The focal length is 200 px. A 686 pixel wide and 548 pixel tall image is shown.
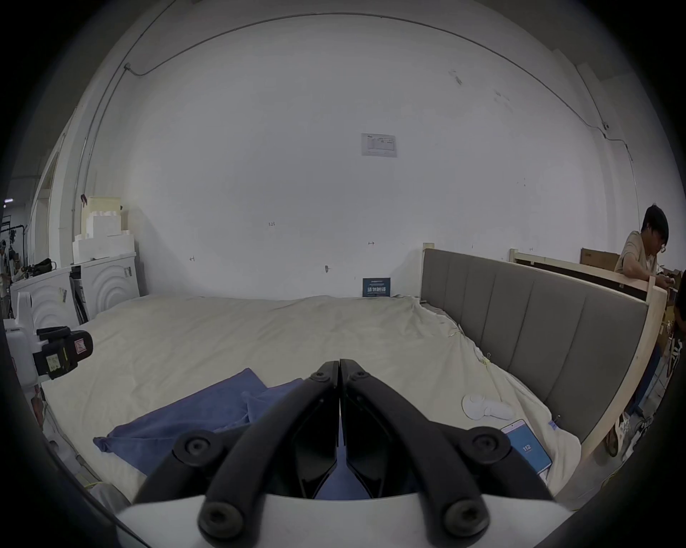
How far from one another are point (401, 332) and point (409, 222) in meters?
0.74

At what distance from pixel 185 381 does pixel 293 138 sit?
1346 mm

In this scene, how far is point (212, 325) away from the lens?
2.493 ft

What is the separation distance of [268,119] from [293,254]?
0.95 metres

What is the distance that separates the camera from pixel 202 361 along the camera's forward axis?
1.651 ft

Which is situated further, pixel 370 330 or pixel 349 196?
pixel 349 196

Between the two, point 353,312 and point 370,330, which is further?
point 353,312

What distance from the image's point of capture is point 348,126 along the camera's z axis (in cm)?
107.0

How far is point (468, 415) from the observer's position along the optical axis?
31.5 centimetres

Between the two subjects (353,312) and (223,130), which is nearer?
(353,312)

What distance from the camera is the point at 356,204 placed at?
1.17 meters

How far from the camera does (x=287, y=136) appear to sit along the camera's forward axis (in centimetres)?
106.9

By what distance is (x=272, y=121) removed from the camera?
40.95 inches

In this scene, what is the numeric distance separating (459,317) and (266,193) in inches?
48.56

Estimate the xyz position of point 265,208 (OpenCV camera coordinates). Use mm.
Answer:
(-480, -409, 1157)

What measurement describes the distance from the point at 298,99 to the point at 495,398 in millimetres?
1755

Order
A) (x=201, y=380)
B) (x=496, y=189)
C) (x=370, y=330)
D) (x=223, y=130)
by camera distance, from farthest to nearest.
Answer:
1. (x=496, y=189)
2. (x=223, y=130)
3. (x=370, y=330)
4. (x=201, y=380)

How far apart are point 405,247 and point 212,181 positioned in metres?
1.37

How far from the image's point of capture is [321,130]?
1.07 meters

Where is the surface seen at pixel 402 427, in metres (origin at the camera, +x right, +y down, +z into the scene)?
(0.019, 0.049, 0.051)

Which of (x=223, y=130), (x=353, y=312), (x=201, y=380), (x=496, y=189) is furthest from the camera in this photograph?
(x=496, y=189)

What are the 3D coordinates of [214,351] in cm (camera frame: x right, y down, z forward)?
(-43.6, 26.1, 56.7)

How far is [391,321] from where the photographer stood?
2.707 ft
